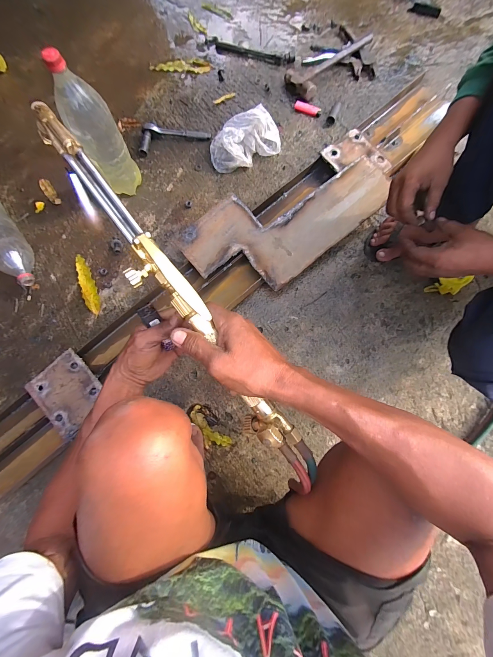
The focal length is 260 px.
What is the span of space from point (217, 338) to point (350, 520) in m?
0.27

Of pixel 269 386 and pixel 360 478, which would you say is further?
pixel 360 478

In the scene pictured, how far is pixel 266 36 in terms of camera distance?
0.80m

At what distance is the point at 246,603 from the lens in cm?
22.8

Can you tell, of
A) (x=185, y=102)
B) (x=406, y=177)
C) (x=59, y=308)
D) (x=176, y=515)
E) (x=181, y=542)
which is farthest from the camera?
(x=185, y=102)

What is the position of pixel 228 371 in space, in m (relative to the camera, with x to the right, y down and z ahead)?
(-0.018, 0.043, 0.263)

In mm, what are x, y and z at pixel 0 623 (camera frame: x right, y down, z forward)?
(-187, 224, 198)

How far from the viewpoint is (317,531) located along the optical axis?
13.16 inches

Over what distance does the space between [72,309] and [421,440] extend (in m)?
0.75

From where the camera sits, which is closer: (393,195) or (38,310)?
(393,195)

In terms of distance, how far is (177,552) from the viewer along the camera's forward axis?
0.29m

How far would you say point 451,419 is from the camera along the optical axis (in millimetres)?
595

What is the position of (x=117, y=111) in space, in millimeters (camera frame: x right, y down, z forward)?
(-373, -628, 755)

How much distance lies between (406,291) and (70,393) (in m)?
0.80

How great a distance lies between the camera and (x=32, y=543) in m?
0.31

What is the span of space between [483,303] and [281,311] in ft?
1.21

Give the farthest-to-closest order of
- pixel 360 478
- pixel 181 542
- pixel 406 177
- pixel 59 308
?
pixel 59 308 → pixel 406 177 → pixel 360 478 → pixel 181 542

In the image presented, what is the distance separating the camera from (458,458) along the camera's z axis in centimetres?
22.4

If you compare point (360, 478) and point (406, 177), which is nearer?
point (360, 478)

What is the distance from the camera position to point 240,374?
0.862 feet

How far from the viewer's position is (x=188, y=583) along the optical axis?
0.803ft

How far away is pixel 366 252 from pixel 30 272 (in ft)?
2.76

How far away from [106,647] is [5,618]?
0.320 ft
